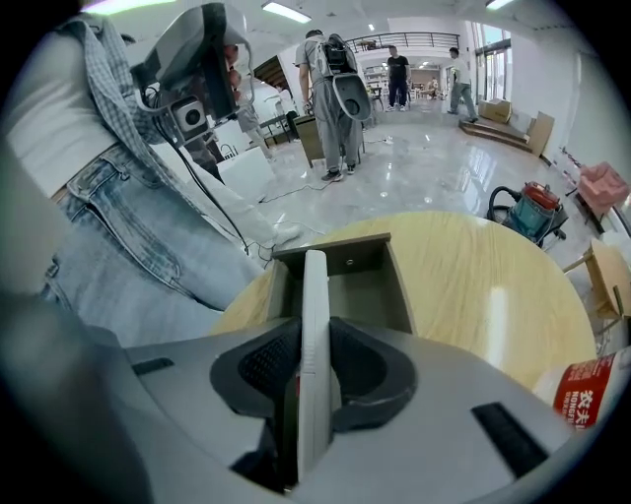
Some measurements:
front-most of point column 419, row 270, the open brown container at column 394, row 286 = the open brown container at column 394, row 286
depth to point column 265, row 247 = 4.7 feet
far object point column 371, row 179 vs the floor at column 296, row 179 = the floor at column 296, row 179
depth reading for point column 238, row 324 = 0.5 feet
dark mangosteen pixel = not visible
